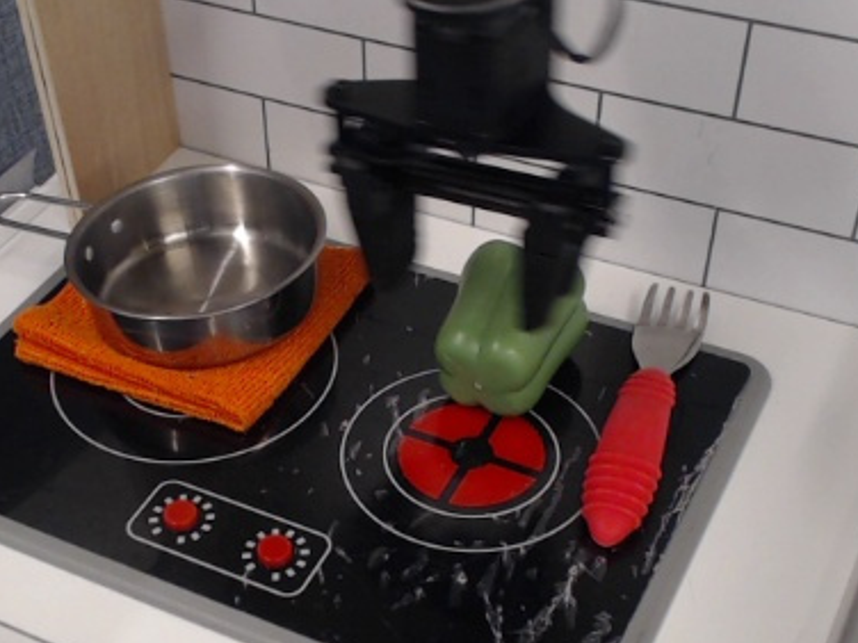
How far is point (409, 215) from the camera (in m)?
0.48
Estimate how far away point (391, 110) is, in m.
0.43
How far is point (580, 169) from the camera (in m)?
0.43
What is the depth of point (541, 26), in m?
0.42
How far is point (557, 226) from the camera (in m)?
0.42
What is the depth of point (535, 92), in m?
0.44
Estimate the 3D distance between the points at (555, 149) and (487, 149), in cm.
2.1
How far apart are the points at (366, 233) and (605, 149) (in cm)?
8.8
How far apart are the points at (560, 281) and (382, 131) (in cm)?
7.6
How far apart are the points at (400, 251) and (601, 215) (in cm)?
8.4
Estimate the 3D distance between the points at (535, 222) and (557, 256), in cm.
1.3
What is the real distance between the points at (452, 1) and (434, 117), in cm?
4.0
